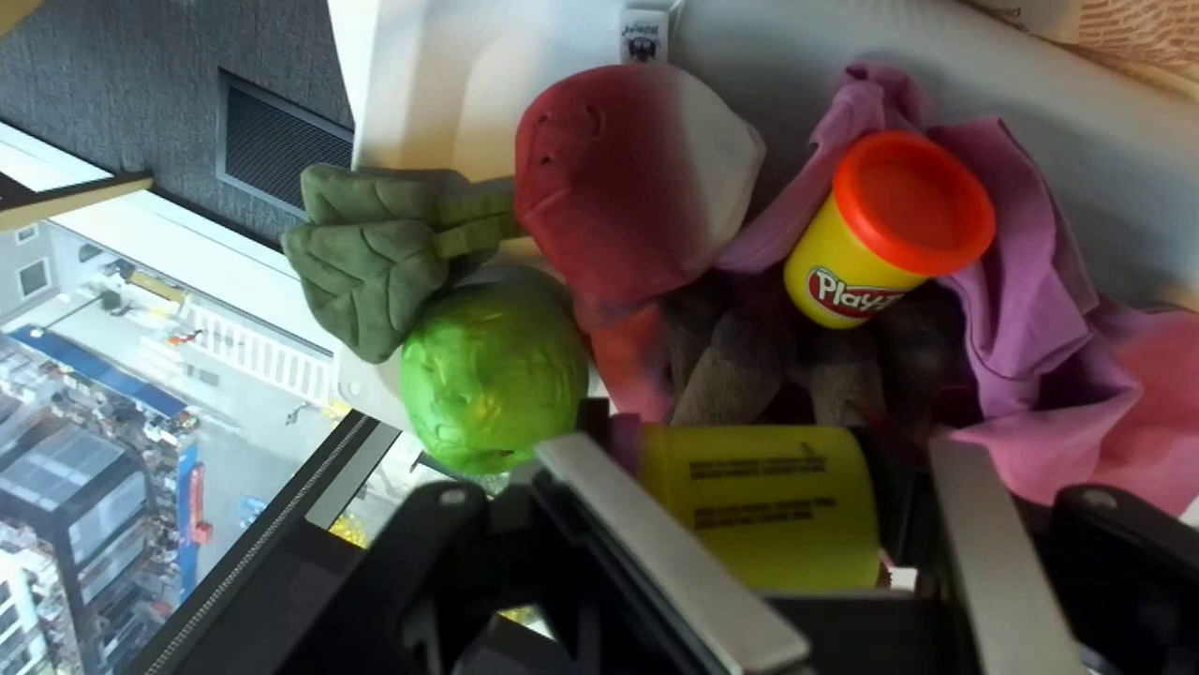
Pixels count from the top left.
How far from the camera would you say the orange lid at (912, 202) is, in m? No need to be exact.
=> roughly 0.21 m
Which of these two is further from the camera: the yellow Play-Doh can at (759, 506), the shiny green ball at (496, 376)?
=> the shiny green ball
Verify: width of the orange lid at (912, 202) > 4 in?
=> nope
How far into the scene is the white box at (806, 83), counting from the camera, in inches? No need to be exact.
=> roughly 9 in
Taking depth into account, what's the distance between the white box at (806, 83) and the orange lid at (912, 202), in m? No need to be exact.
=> roughly 0.05 m
